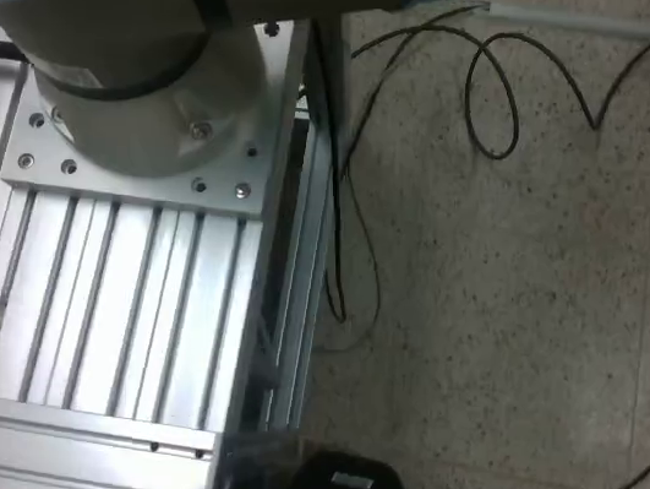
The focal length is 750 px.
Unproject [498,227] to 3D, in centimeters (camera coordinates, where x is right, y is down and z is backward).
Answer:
(30.9, -3.1, -133.2)

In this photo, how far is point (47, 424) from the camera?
1.606 feet

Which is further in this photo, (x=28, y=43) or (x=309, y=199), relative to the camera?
(x=309, y=199)

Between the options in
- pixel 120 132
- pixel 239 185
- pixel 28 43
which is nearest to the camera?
pixel 28 43

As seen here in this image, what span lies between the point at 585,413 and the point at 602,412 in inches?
1.11

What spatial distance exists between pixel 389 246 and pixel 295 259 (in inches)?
9.24

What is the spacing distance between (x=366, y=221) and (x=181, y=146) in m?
0.878

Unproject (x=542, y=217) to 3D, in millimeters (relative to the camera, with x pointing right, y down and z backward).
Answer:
(388, -48, -1334)

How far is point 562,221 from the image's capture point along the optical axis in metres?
1.331

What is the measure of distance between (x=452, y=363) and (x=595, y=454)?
268 millimetres

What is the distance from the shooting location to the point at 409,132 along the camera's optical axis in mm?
1380

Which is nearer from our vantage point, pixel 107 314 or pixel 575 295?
pixel 107 314

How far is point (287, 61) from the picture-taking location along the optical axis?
1.740 feet

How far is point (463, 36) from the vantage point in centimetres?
140.4

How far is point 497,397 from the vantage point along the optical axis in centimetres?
126.5

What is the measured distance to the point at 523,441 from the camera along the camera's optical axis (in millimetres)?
1248

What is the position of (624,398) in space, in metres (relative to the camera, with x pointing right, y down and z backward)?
(0.498, 0.256, -1.258)

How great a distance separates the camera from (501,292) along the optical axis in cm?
130.5

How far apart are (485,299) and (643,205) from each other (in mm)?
330

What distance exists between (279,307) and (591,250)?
572mm

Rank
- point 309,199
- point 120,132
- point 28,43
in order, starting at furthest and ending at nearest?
point 309,199, point 120,132, point 28,43

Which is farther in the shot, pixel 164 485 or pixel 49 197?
pixel 49 197

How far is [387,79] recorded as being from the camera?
55.35 inches
